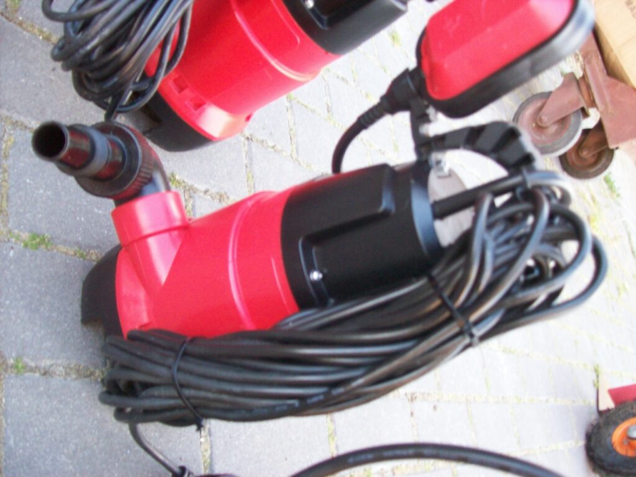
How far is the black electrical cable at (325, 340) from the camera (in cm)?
47.8
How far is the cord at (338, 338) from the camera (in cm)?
47.8
